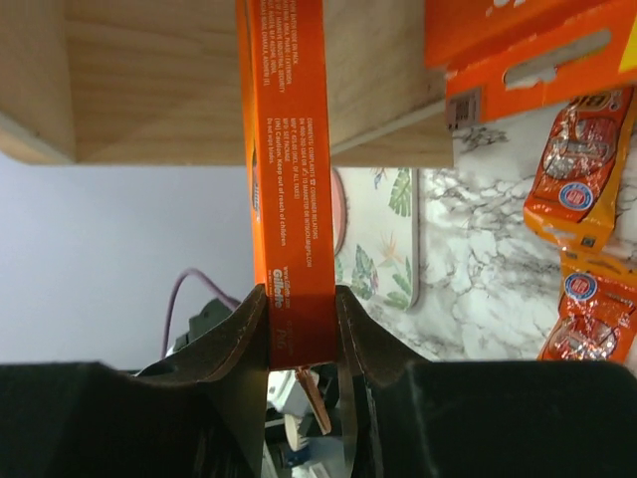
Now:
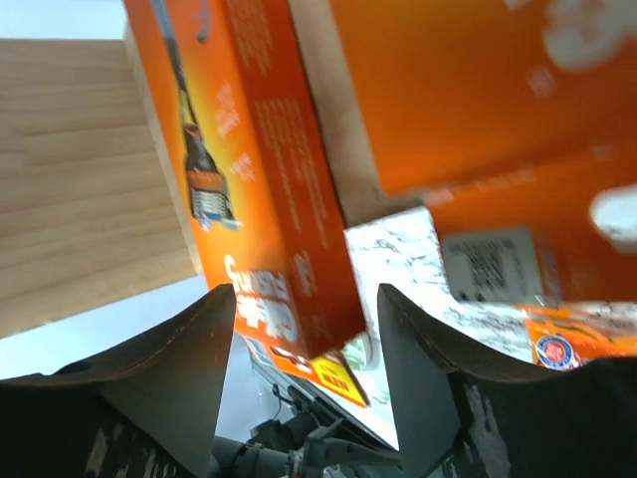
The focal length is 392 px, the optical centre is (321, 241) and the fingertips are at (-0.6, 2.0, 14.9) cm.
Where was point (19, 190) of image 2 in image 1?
[193, 68]
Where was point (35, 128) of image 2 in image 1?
[212, 27]
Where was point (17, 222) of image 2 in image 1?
[188, 90]
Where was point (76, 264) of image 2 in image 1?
[216, 129]
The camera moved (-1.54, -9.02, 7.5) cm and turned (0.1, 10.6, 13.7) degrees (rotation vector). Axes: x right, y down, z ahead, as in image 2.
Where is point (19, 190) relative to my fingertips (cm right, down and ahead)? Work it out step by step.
In image 1: (193, 68)
Lens distortion: small
Corrected for the turn = (193, 68) rotated by (-0.1, -10.6, -13.7) degrees = (65, 100)
Shift in y = 100 - 190 = -90 px
Pixels from centre = 100 - 241 = -141 px
Depth = (focal length * move down - pixels from centre * move ahead) / shift = (392 * (-9.02) - (-141) * 7.5) / (-90) = (-3535.84 - (-1057.5)) / (-90) = -2478.34 / (-90) = 27.5 cm
Right of the camera ≈ -21.5 cm
Down from the camera ≈ -3.6 cm
From the fingertips = (right, down, depth) - fingertips = (-21.5, -3.6, 27.5) - (-0.6, 2.0, 14.9) = (-20.9, -5.6, 12.6) cm
Is that point where the fingertips would close? no
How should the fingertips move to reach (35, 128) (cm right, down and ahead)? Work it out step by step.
In image 1: (212, 27)
Lens distortion: small
Corrected for the turn = (212, 27) rotated by (-0.1, -10.6, -13.7) degrees = (76, 53)
Shift in y = 53 - 128 = -75 px
Pixels from centre = 53 - 241 = -188 px
Depth = (focal length * move down - pixels from centre * move ahead) / shift = (392 * (-9.02) - (-188) * 7.5) / (-75) = (-3535.84 - (-1410)) / (-75) = -2125.84 / (-75) = 28.3 cm
Right of the camera ≈ -20.9 cm
Down from the camera ≈ -8.2 cm
From the fingertips = (right, down, depth) - fingertips = (-20.9, -8.2, 28.3) - (-0.6, 2.0, 14.9) = (-20.3, -10.2, 13.4) cm
Is that point where the fingertips would close? no
